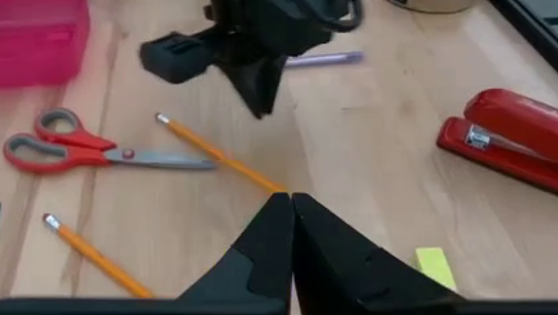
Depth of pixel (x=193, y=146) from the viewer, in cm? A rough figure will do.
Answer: Approximately 39 cm.
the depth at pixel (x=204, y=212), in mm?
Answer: Approximately 346 mm.
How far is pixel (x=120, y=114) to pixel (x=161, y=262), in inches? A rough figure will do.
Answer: Just about 7 in.
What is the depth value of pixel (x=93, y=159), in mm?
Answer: Around 364 mm.
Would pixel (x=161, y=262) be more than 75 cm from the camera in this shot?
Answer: No.
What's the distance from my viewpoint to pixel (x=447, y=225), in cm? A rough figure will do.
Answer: Roughly 35 cm from the viewpoint.
